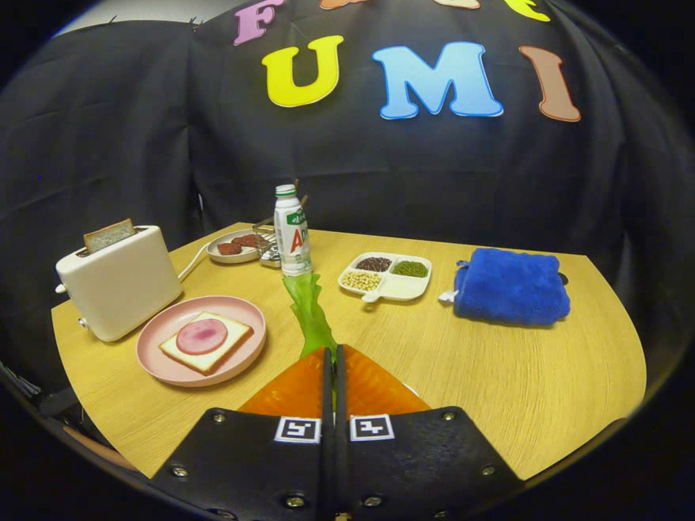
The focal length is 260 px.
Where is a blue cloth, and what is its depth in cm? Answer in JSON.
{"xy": [511, 287], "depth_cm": 31.7}
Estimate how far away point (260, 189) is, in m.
0.922
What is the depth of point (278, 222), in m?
0.487
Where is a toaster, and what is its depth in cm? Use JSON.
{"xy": [121, 282], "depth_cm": 32.5}
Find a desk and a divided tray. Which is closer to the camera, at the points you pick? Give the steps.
Desk: at (503, 370), depth ≈ 23.2 cm
Divided tray: at (386, 275), depth ≈ 48.0 cm
Comparison: 23.2 < 48.0
Closer to the camera: desk
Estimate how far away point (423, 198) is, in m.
0.722
